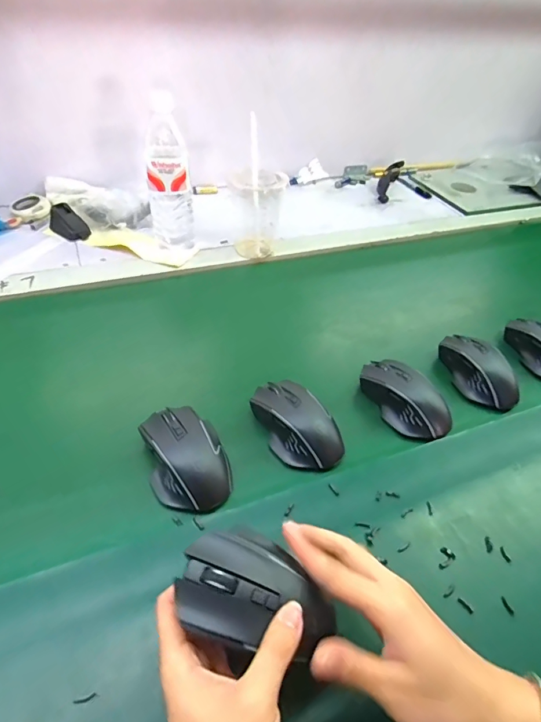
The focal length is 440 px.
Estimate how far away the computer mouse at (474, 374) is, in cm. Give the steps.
Edges: (454, 335), (505, 412)
Real size: about 11.6 cm
Size in pixels = sqrt((505 - 454)^2 + (412 - 335)^2) = 92 px
Depth = focal length * real size / size in pixels = 440 * 11.6 / 92 = 55.5 cm
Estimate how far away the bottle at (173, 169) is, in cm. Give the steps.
Edges: (156, 90), (177, 249)
Real size: about 23.7 cm
Size in pixels = sqrt((177 - 156)^2 + (249 - 90)^2) = 160 px
Depth = focal length * real size / size in pixels = 440 * 23.7 / 160 = 65.2 cm
